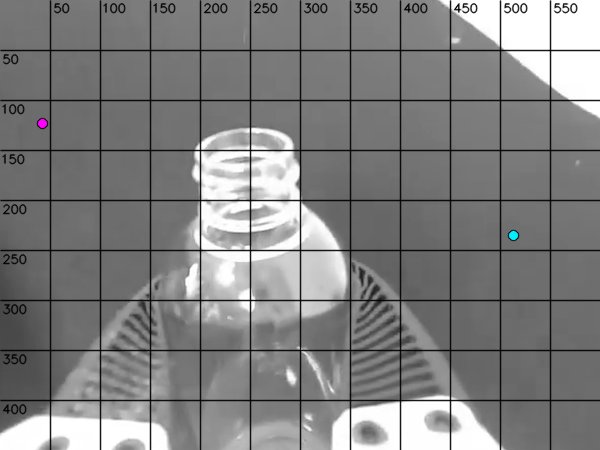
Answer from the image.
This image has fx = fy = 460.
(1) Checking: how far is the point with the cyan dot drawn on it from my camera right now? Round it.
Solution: That's 24 cm.
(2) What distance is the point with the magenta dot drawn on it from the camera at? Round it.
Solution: Roughly 23 cm from the viewpoint.
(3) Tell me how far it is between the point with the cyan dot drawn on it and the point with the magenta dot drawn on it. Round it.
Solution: I'd say 24 cm.
